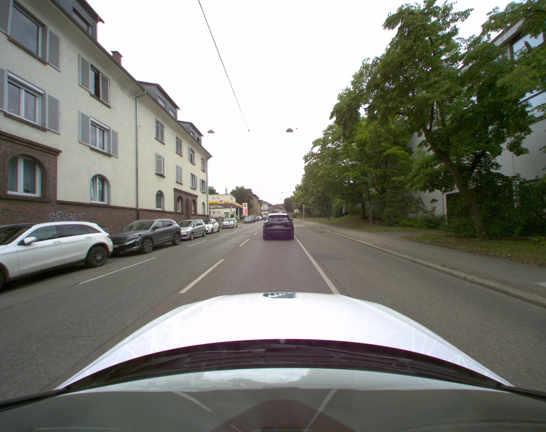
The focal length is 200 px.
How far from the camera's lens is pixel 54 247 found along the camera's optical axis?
5823 millimetres

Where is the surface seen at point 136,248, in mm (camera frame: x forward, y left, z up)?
(9127, 6286, -1467)

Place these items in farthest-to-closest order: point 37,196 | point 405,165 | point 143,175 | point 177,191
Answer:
point 177,191 > point 405,165 > point 143,175 > point 37,196

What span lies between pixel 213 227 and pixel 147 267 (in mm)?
14367

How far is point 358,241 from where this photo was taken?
10.8m

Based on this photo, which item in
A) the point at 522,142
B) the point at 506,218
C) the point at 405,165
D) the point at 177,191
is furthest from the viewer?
the point at 177,191

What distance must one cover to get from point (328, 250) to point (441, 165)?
21.1 feet

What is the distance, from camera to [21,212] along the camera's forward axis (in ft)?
27.4

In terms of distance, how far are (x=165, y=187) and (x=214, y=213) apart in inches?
2353

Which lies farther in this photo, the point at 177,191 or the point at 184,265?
the point at 177,191

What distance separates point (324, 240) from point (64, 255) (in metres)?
10.8

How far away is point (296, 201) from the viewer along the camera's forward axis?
5937 cm

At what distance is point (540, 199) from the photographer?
24.2ft

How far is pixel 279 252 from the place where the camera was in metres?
8.40

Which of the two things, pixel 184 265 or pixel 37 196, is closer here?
pixel 184 265

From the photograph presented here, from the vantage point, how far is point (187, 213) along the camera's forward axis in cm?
2399

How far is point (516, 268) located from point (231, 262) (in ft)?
24.1

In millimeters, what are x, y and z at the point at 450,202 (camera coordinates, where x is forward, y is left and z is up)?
(10068, -8539, 612)

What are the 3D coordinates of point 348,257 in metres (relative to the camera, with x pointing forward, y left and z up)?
(7.30, -2.57, -1.49)

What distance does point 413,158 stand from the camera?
11798 millimetres

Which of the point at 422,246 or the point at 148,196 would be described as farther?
the point at 148,196

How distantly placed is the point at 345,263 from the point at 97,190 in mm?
14417

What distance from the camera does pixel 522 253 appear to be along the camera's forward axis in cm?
570
